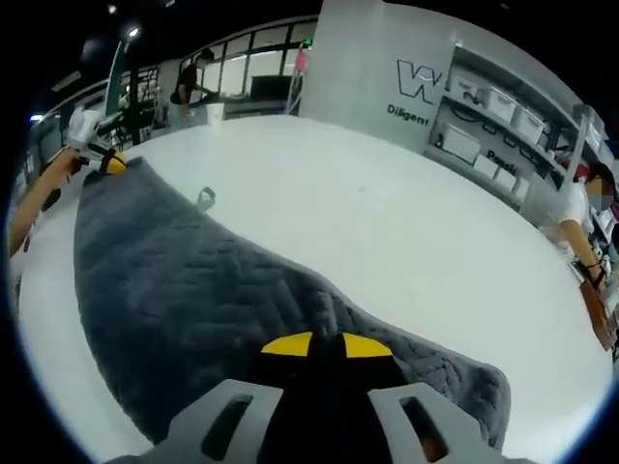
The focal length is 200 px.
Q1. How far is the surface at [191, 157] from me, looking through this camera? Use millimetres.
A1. The depth is 337 mm.

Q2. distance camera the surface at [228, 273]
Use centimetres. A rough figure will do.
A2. It's about 15 cm away.

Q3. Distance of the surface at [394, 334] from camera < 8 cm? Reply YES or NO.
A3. NO

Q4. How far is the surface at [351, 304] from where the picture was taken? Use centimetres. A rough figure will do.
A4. Roughly 15 cm from the viewpoint.

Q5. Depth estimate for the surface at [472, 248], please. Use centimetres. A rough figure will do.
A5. It's 25 cm away.

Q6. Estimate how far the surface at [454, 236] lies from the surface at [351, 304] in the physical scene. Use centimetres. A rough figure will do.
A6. Roughly 22 cm in a straight line.

